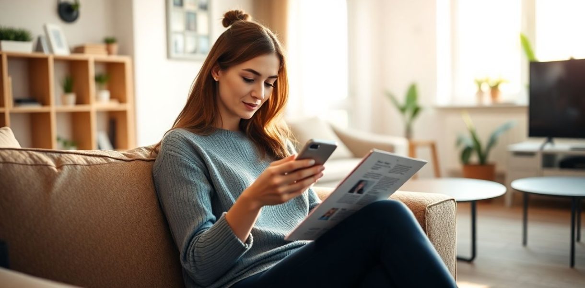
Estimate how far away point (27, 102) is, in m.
3.646
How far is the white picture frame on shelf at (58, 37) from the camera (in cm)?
381.4
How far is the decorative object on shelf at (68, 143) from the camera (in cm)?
393.2
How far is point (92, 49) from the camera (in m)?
3.977
